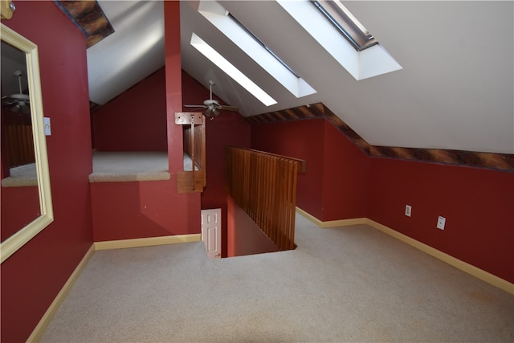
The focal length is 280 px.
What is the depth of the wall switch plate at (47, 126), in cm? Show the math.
Edges: (46, 117), (48, 136)
Physical size ≈ 12.7 cm
Size in the image = √((48 - 46)² + (136 - 117)²) = 19 px
Distance = focal length · physical size / size in the image = 280 · 12.7 / 19 = 187.2 cm
